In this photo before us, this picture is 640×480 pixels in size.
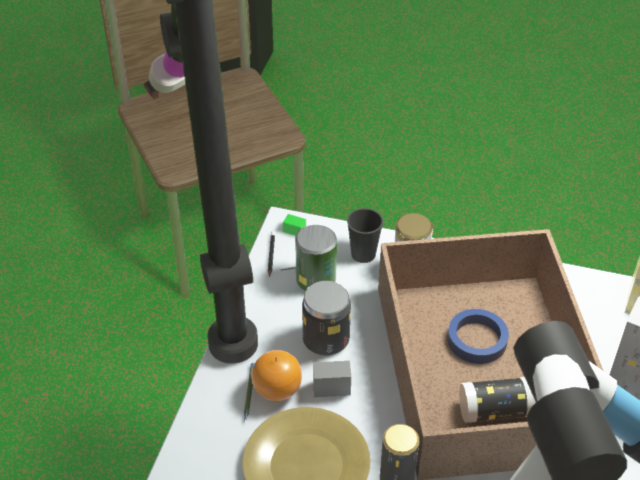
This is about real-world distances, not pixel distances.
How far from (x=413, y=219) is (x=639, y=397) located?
0.484 meters

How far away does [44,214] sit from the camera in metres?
3.329

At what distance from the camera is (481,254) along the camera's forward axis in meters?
1.820

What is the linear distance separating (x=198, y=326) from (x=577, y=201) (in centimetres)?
131.8

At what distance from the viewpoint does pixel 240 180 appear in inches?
135.66

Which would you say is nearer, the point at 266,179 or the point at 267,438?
the point at 267,438

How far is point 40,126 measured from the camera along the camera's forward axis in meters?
3.646

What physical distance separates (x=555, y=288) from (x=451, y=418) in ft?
0.992

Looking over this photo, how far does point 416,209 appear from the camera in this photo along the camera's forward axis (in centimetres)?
334.8

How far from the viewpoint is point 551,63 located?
391.7 centimetres

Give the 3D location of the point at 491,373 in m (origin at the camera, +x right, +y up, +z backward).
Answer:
(0.289, -0.225, -1.728)

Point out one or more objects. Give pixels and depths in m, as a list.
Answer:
- jar (326, 318): 1.687 m

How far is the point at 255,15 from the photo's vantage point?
365.0 cm

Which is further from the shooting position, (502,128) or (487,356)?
(502,128)

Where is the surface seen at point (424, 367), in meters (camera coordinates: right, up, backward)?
(0.177, -0.216, -1.737)

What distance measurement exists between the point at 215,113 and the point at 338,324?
45.2 centimetres

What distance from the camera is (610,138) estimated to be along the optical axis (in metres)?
3.603

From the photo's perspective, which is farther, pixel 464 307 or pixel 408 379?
pixel 464 307
